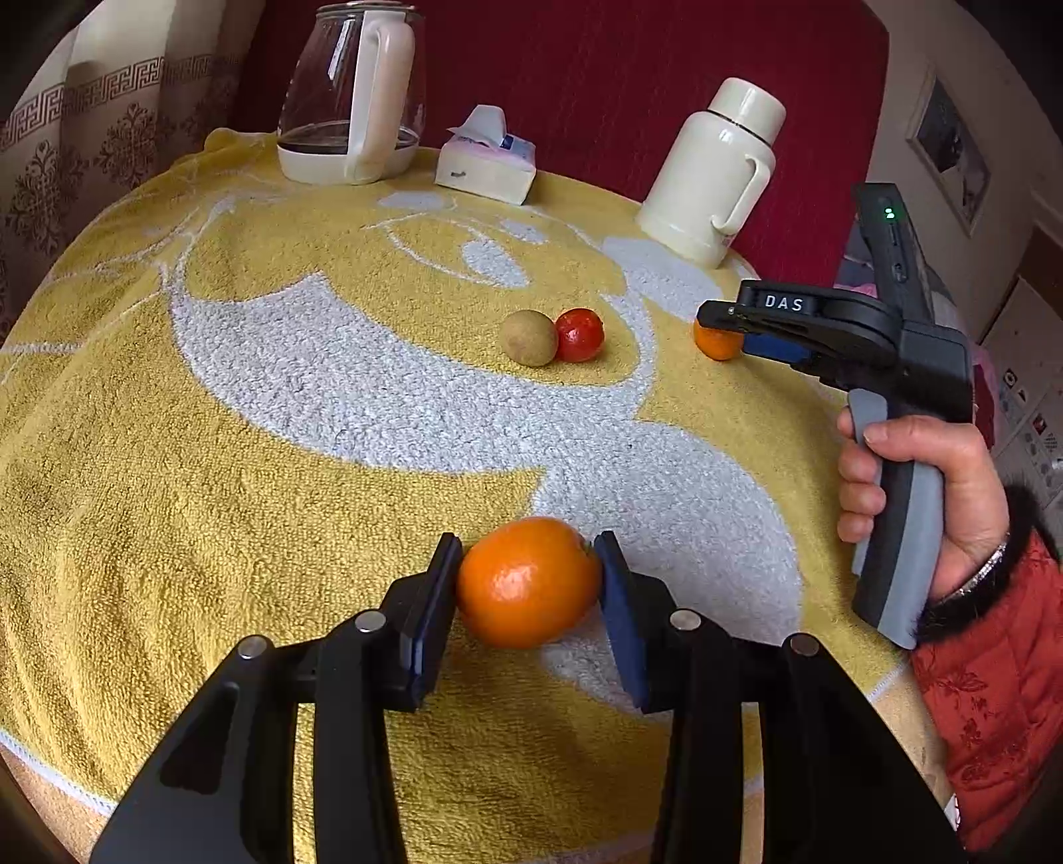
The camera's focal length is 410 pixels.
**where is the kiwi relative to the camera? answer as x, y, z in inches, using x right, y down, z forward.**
[0.0, -1.9, 7.4]

